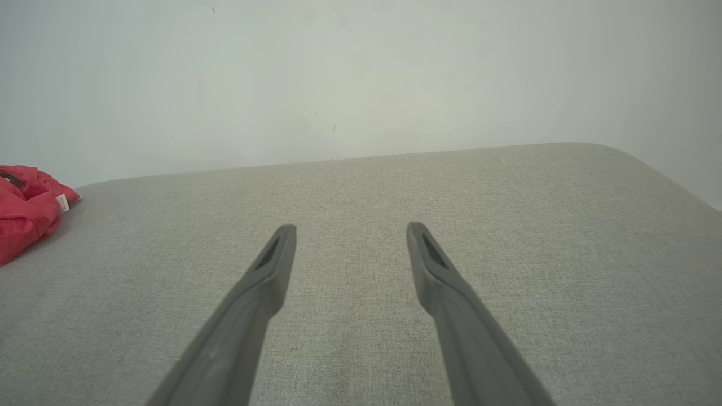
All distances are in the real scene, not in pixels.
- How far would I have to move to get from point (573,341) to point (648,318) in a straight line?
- 6.3cm
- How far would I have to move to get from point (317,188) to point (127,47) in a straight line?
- 55.7cm
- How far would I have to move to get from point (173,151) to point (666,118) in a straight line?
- 109.8cm
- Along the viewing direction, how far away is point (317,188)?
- 37.2cm
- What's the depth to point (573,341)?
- 18.1cm
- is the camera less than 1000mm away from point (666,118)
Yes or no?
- yes
